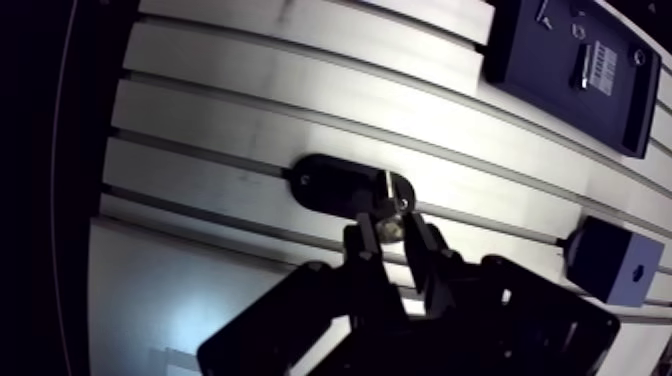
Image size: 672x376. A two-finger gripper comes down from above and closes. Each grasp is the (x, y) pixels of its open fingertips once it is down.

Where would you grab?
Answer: [[575, 99], [589, 36]]

